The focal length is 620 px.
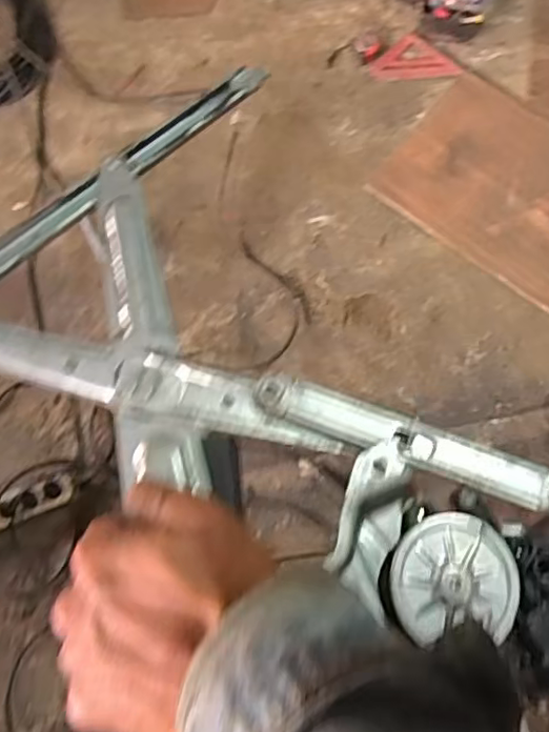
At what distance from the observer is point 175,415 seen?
0.336 metres

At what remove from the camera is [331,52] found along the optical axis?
4.997ft

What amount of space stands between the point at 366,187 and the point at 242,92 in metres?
0.998

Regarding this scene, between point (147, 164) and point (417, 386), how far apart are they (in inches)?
36.69

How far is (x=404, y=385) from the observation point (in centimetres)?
124.7

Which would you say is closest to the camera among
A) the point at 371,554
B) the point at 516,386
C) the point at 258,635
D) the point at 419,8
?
the point at 258,635

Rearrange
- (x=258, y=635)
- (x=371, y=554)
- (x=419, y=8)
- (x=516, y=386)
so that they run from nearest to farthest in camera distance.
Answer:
(x=258, y=635), (x=371, y=554), (x=516, y=386), (x=419, y=8)

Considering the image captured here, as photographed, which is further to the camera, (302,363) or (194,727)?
(302,363)

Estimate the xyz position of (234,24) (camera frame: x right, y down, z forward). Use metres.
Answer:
(-0.106, -0.906, 1.554)

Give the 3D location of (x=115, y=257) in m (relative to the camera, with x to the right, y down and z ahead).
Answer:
(-0.095, -0.067, 0.371)

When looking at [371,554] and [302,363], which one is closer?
[371,554]

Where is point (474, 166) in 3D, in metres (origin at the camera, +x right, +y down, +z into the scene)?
(0.465, -0.463, 1.360)

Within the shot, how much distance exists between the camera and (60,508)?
1.225 m

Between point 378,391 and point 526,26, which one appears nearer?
point 378,391

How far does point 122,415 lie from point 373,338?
0.995 m

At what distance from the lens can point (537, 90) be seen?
1.409 metres

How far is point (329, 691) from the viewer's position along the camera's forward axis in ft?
0.737

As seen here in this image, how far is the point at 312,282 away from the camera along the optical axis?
1327 millimetres

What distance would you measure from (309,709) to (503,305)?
1184 millimetres

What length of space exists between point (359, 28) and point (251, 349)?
91.7 cm

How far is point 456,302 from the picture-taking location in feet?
4.238

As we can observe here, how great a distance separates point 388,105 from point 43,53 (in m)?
0.911

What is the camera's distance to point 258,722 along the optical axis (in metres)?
0.225
